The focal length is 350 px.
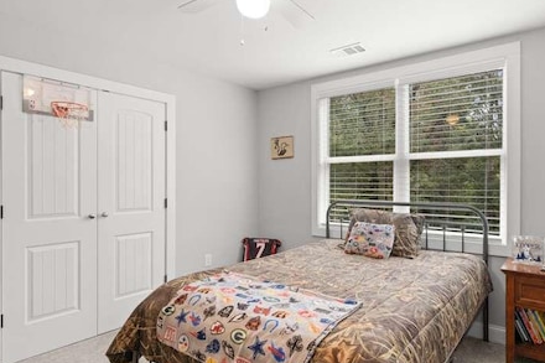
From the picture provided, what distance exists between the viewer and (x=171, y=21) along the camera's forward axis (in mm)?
2816

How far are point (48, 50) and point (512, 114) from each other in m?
3.77

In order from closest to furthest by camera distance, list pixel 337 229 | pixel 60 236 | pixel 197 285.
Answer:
pixel 197 285
pixel 60 236
pixel 337 229

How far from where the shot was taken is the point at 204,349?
5.37 feet

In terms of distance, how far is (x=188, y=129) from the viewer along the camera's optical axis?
3956 millimetres

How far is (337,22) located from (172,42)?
147 centimetres

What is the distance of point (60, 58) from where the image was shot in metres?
3.06

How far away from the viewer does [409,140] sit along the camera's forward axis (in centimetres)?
345

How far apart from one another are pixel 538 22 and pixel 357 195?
2189 millimetres

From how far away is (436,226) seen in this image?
3208mm

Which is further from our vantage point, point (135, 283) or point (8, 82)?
point (135, 283)

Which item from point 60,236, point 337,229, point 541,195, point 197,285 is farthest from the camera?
point 337,229

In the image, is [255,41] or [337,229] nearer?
[255,41]

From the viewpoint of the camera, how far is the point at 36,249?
9.64ft

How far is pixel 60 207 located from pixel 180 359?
6.15 ft

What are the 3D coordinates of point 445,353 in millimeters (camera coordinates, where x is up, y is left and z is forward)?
(-875, -882, 1703)

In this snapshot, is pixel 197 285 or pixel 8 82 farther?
pixel 8 82

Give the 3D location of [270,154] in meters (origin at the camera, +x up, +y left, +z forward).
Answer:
(0.35, 0.00, 4.56)

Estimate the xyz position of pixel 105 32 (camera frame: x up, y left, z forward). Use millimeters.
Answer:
(1232, 1361, 3102)

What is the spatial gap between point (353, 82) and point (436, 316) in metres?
2.69

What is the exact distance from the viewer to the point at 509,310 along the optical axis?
2.30m

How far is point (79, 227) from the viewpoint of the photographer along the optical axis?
315cm

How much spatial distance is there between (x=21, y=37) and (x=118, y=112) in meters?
0.84
